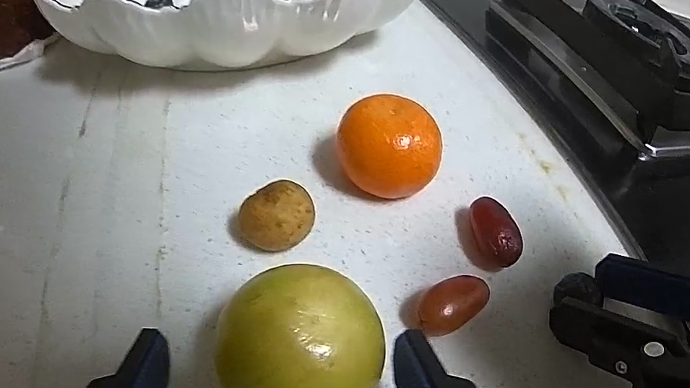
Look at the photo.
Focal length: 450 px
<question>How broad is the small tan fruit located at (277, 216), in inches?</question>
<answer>1.2 inches.</answer>
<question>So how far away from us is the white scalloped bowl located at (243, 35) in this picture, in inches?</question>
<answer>8.0 inches.</answer>
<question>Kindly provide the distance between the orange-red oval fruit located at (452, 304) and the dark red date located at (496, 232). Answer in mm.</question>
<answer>40 millimetres.</answer>
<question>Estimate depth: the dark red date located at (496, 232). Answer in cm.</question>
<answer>15.8 centimetres.</answer>
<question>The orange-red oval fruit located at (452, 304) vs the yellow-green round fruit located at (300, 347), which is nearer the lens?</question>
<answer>The yellow-green round fruit.</answer>
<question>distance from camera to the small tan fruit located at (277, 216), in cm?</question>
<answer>15.8 centimetres.</answer>
